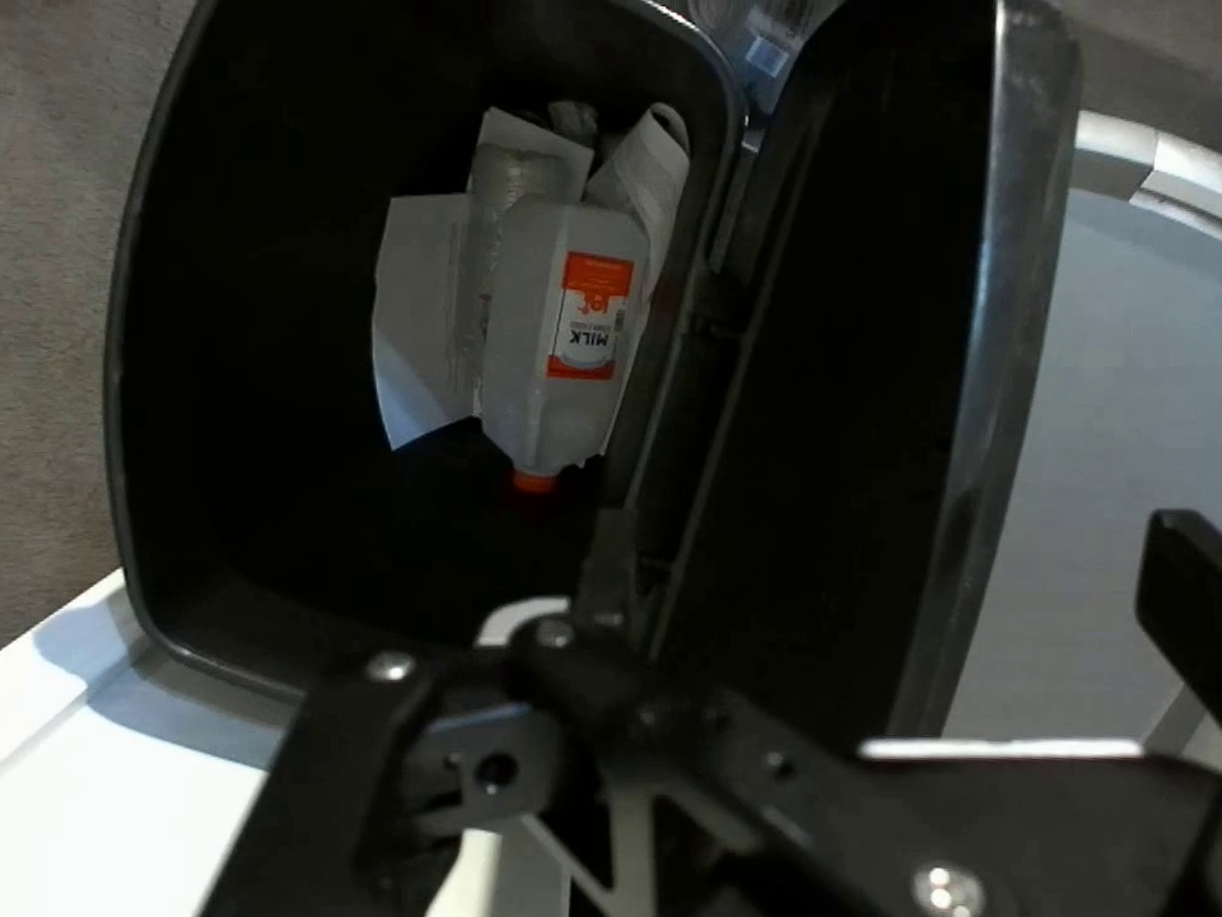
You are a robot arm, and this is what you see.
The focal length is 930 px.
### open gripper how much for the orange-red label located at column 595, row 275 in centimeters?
about 5.5 cm

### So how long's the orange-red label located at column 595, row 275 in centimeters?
about 10.1 cm

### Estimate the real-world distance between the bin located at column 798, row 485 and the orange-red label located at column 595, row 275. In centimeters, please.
about 42.6 cm

